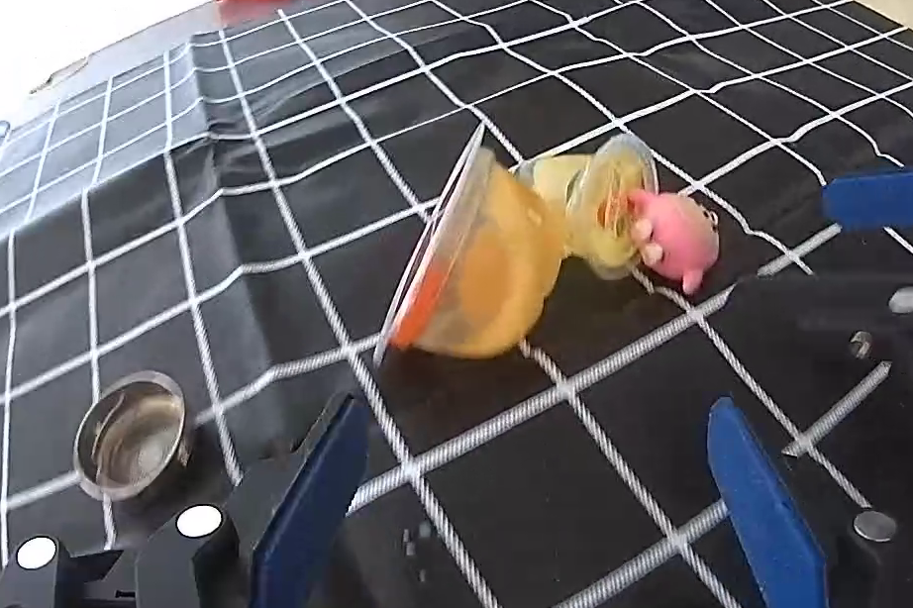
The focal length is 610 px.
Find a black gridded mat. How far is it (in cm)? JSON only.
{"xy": [628, 46], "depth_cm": 32.3}
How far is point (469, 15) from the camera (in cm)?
36.4
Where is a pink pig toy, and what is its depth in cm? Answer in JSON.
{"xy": [677, 244], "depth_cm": 18.6}
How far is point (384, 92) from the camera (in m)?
0.297
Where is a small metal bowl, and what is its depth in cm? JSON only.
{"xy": [133, 442], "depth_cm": 15.2}
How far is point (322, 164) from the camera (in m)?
0.255
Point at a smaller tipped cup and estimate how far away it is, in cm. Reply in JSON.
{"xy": [608, 214], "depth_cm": 19.0}
